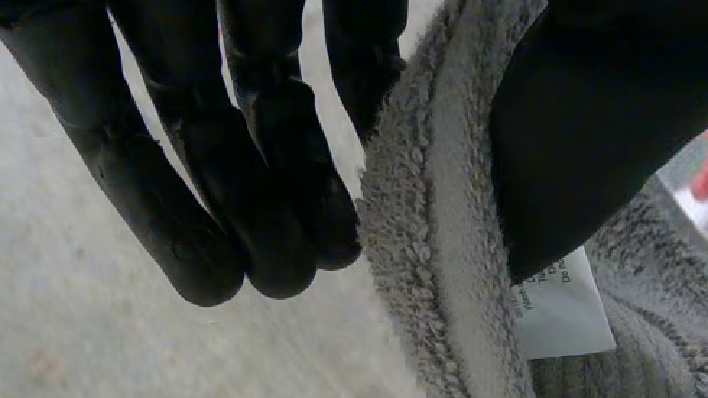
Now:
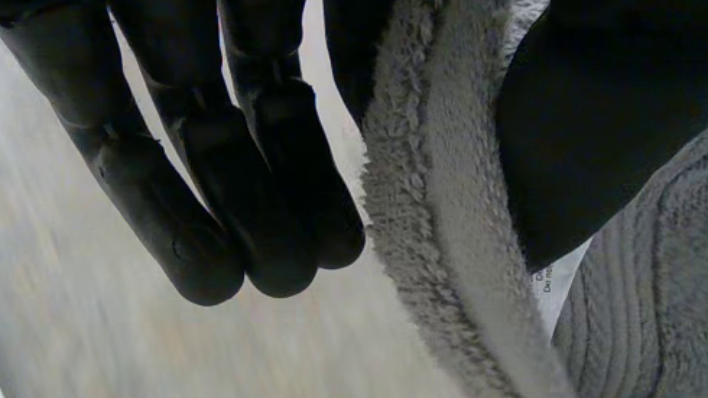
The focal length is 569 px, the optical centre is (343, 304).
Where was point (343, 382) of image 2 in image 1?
out of view
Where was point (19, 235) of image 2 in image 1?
out of view
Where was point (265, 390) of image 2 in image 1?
out of view
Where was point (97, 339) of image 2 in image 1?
out of view
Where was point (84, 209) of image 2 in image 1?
out of view
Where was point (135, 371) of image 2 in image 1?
out of view
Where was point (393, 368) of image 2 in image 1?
out of view
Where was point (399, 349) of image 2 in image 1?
out of view
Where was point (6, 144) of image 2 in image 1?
out of view
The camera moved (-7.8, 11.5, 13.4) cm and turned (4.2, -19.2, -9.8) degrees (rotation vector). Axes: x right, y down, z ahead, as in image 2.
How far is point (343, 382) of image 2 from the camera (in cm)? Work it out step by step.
In image 1: out of view, so can't triangulate
Depth by eye ~ 57.2 cm
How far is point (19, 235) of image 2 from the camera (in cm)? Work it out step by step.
In image 1: out of view, so can't triangulate
Depth by eye ~ 59.0 cm
